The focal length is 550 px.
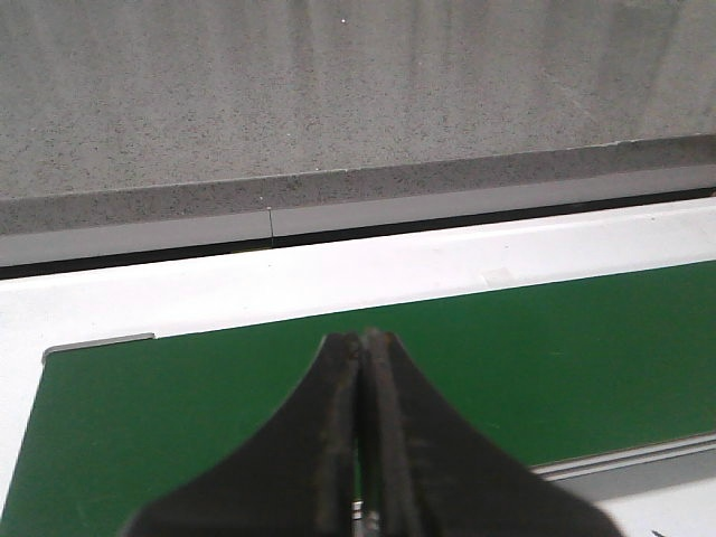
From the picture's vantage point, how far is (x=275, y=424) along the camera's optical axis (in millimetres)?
78

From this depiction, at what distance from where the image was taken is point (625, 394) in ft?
1.239

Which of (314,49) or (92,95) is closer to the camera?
(92,95)

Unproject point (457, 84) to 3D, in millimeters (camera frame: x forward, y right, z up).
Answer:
(698, 124, 202)

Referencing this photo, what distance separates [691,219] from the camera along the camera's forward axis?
2.104ft

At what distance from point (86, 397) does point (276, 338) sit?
13.3 cm

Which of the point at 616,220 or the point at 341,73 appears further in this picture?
the point at 341,73

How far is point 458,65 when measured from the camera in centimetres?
74.5

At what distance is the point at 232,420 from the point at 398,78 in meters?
0.495

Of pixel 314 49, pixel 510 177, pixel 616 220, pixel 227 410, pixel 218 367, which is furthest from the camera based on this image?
pixel 314 49

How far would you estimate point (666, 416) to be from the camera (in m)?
0.364

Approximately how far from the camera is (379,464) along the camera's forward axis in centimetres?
7.4

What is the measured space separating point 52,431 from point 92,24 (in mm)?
699

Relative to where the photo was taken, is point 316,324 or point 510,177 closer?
point 316,324

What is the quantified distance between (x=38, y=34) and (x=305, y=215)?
54.9cm

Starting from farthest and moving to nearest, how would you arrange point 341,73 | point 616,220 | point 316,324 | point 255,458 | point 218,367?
point 341,73 > point 616,220 > point 316,324 > point 218,367 > point 255,458

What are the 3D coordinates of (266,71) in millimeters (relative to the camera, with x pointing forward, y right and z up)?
(722, -121, 227)

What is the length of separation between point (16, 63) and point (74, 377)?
540mm

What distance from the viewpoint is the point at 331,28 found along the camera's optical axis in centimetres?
84.5

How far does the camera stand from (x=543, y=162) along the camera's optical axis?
583 millimetres

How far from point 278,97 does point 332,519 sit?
64.4 cm

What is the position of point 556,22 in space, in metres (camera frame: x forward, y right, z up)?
(0.874, 0.312, 0.349)

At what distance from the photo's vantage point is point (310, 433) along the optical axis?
0.244ft
